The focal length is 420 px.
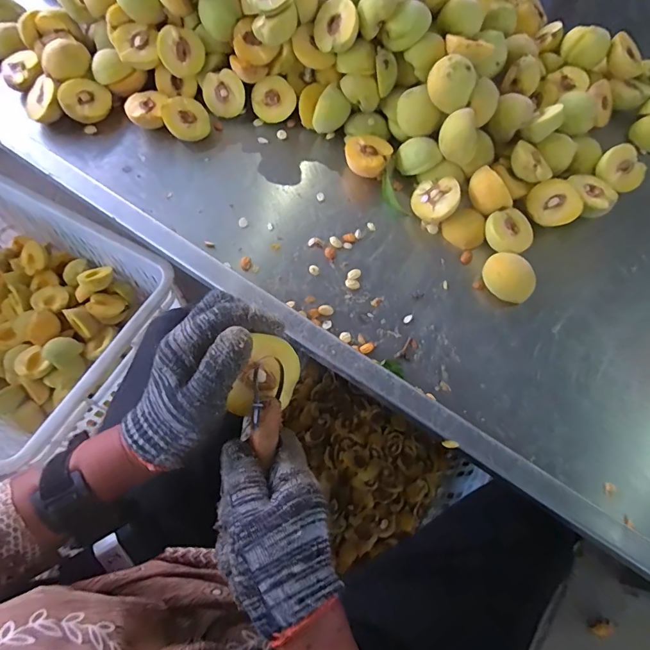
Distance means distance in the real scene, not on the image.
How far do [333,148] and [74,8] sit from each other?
0.42 m

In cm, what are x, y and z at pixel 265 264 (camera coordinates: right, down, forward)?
(-7.4, -7.5, 52.1)

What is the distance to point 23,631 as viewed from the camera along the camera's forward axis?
0.735 feet

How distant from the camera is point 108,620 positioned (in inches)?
10.23

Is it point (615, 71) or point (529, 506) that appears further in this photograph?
point (615, 71)

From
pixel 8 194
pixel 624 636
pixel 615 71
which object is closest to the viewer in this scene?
pixel 615 71

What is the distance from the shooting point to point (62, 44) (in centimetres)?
60.0

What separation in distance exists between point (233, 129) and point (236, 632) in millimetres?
609

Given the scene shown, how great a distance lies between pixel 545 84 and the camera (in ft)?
2.00

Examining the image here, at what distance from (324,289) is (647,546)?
1.304 ft

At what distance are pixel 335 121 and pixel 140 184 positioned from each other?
0.29 metres

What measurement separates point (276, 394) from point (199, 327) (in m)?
0.07

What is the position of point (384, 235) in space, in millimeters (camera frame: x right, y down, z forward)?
(77, -116, 547)

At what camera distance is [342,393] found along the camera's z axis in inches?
32.52

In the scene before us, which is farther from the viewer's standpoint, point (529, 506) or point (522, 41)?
point (522, 41)

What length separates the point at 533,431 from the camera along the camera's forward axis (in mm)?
455

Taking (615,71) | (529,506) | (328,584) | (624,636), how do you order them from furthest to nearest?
(624,636) → (615,71) → (529,506) → (328,584)

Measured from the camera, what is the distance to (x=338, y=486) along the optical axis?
709 mm

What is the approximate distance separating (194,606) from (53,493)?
148 millimetres

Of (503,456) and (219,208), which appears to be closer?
(503,456)

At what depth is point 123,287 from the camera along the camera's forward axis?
80.0 cm

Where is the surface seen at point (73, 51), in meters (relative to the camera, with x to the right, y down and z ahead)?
(-0.358, -0.389, 0.600)

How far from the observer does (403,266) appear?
1.728 ft
